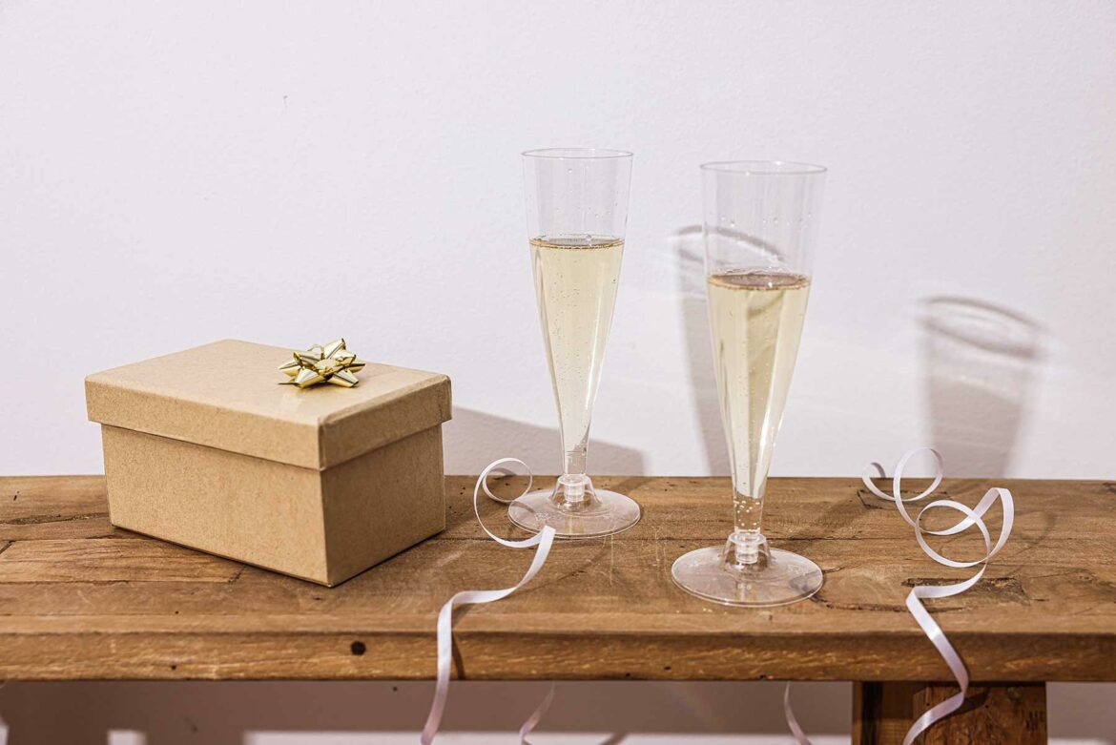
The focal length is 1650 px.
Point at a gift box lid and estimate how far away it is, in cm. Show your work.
Position in the image: (266, 406)
Edge pixels: (85, 389), (446, 416)
Size in pixels = √((446 − 85)² + (416 − 389)²) = 362 px
True size ≈ 16.8 cm
Distance = focal length × true size / size in pixels = 1650 × 16.8 / 362 = 76.6 cm
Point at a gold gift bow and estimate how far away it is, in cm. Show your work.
Position in the image: (323, 366)
Edge pixels: (280, 369), (366, 362)
Size in pixels = √((366 − 280)² + (369 − 362)²) = 86 px
True size ≈ 4.1 cm
Distance = focal length × true size / size in pixels = 1650 × 4.1 / 86 = 78.7 cm
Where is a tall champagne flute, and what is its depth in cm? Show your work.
Position in the image: (755, 362)
Edge pixels: (746, 602), (762, 164)
Size in pixels = √((762 − 746)² + (602 − 164)²) = 438 px
True size ≈ 18.9 cm
Distance = focal length × true size / size in pixels = 1650 × 18.9 / 438 = 71.2 cm
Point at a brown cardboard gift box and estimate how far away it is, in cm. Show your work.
Position in the image: (273, 460)
Edge pixels: (92, 420), (440, 483)
Size in pixels = √((440 − 92)² + (483 − 420)²) = 354 px
True size ≈ 16.4 cm
Distance = focal length × true size / size in pixels = 1650 × 16.4 / 354 = 76.4 cm
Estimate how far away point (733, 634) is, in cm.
70.2
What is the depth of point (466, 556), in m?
0.780
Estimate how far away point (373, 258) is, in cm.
91.7
